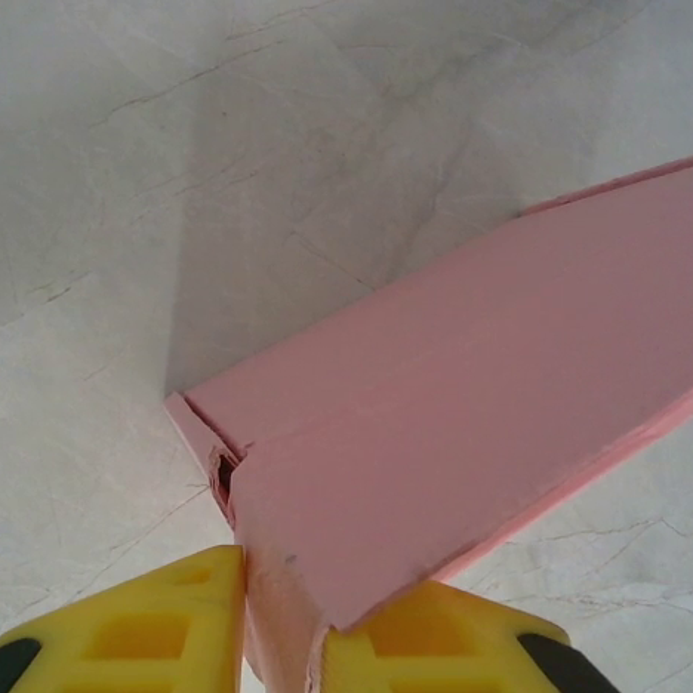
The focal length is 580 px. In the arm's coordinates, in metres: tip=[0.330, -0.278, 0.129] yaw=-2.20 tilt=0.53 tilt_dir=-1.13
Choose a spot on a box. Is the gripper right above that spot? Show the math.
Box: pixel (473, 400)
Going straight down, the gripper lands at: (276, 577)
Error right in the image: about 0.033 m
Error up in the image: about 0.028 m
Image right, in the arm's axes = (cos(yaw), sin(yaw)) = (cos(-2.20), sin(-2.20)) = (-0.589, -0.808)
Image up, in the arm's axes = (-sin(yaw), cos(yaw)) = (0.808, -0.589)
Move = error right * image right + error up * image up = 0.033 * (-0.589, -0.808) + 0.028 * (0.808, -0.589) = (0.003, -0.043) m
New position = tip + move = (0.330, -0.278) + (0.003, -0.043) = (0.333, -0.321) m
Distance to move = sqrt(0.003^2 + (-0.043)^2) = 0.043 m
Lined up (within 0.02 m)? 0.043 >= 0.02, so no
